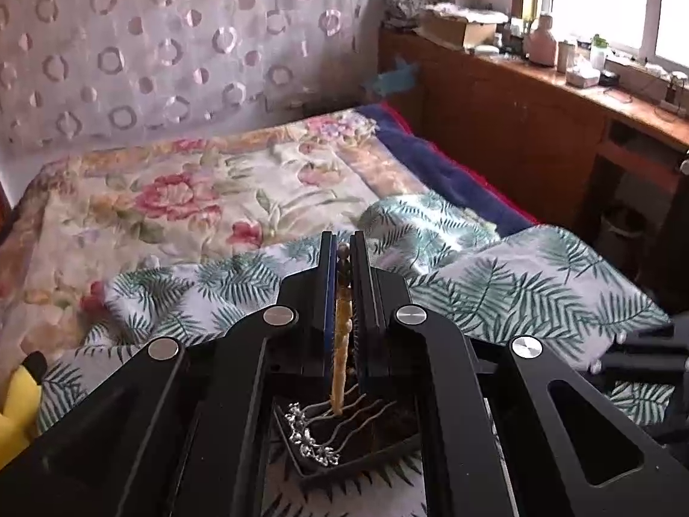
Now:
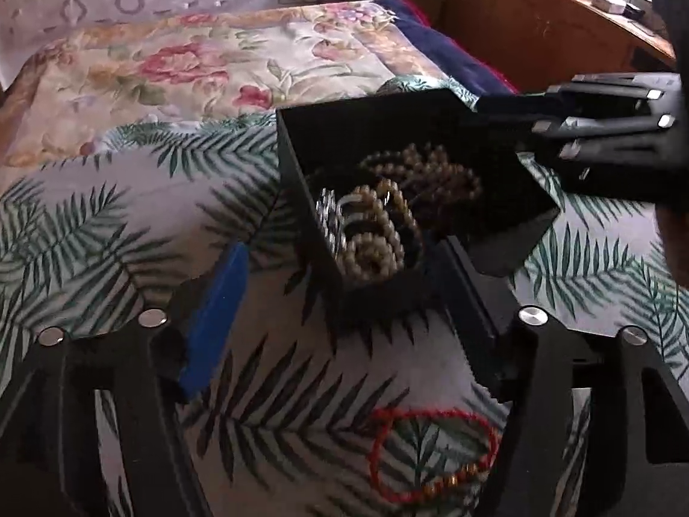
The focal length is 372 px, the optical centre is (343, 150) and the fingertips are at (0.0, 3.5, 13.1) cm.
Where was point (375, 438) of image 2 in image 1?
out of view
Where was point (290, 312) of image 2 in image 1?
[277, 471]
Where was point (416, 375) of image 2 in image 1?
[362, 513]
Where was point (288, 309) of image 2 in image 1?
[275, 469]
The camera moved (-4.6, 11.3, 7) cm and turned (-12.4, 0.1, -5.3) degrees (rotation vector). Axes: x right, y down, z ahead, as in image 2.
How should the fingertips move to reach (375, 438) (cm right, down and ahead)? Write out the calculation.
In image 1: out of view, so can't triangulate
Estimated depth ≈ 13.2 cm
Right of the camera ≈ 1.4 cm
Down from the camera ≈ 13.2 cm
From the fingertips = (right, down, depth) − fingertips = (1.4, 13.2, 13.2) − (0.0, 3.5, 13.1) = (1.4, 9.7, 0.1) cm
Between the fingers? no
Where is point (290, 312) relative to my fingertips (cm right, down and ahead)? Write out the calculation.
In image 1: (277, 471)
Lens distortion: too large to triangulate
Estimated depth ≈ 18.2 cm
Right of the camera ≈ -2.8 cm
Down from the camera ≈ 8.6 cm
From the fingertips = (right, down, depth) − fingertips = (-2.8, 8.6, 18.2) − (0.0, 3.5, 13.1) = (-2.8, 5.1, 5.1) cm
Between the fingers? no
